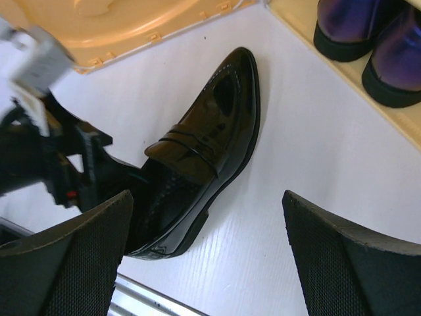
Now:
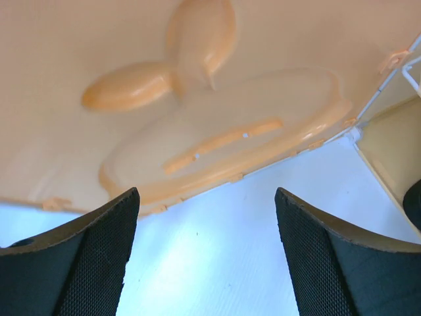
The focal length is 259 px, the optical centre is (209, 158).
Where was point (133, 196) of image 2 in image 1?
on the gripper
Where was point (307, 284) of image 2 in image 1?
on the gripper
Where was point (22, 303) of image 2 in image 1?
on the gripper
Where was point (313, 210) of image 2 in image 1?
on the gripper
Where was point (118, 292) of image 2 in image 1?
on the gripper
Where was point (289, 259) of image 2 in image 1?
on the gripper
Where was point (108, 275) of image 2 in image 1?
on the gripper
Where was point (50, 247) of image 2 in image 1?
on the gripper
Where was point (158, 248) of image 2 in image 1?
hidden
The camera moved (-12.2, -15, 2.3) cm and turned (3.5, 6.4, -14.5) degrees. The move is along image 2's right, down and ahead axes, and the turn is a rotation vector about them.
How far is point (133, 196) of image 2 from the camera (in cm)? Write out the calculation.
Match in image 1: it moves with the camera, so can't triangulate
Estimated depth ≈ 14.1 cm
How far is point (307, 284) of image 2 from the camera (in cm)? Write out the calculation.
Match in image 1: it moves with the camera, so can't triangulate
Estimated depth ≈ 10.2 cm
